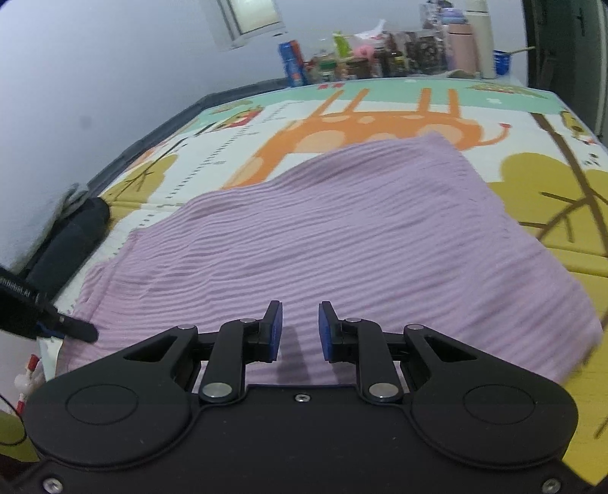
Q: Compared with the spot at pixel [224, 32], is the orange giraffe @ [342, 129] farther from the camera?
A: no
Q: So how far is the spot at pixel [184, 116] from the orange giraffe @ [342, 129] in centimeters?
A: approximately 181cm
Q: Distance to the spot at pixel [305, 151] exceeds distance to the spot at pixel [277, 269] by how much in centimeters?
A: approximately 19cm
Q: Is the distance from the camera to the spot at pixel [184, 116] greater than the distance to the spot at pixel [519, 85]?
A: yes
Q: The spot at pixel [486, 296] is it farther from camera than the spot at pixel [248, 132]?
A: no
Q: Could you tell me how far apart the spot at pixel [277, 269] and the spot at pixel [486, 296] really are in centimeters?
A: approximately 15cm
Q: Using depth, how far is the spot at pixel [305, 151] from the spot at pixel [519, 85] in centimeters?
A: approximately 65cm
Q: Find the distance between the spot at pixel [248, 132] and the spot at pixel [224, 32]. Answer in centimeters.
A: approximately 171cm
